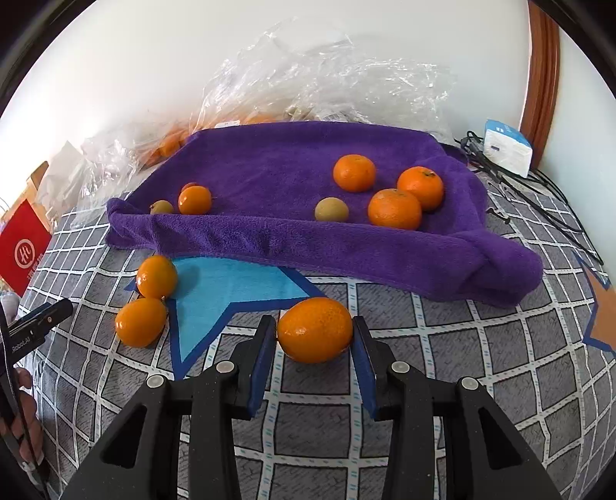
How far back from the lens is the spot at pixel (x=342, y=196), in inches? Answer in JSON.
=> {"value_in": 8.3}
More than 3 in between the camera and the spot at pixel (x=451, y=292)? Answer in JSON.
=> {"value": true}
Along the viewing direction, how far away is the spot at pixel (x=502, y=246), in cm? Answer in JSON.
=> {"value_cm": 11.3}
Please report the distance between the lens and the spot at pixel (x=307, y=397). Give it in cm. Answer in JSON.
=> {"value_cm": 11.0}
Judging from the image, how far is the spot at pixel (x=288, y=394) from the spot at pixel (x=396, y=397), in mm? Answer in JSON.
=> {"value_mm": 68}
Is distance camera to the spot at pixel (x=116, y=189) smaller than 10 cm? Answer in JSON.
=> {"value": false}
